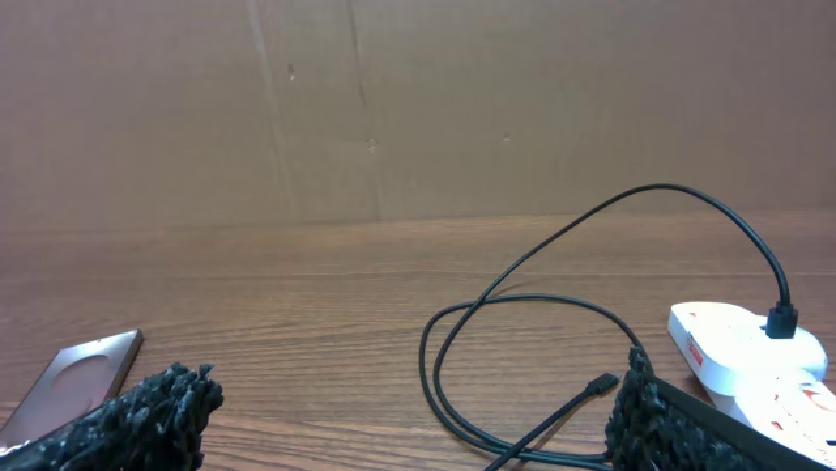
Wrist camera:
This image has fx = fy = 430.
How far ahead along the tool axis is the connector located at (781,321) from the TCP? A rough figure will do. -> 6 in
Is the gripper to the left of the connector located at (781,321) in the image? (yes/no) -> yes
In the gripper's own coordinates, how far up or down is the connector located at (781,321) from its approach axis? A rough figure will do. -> down: 3 in
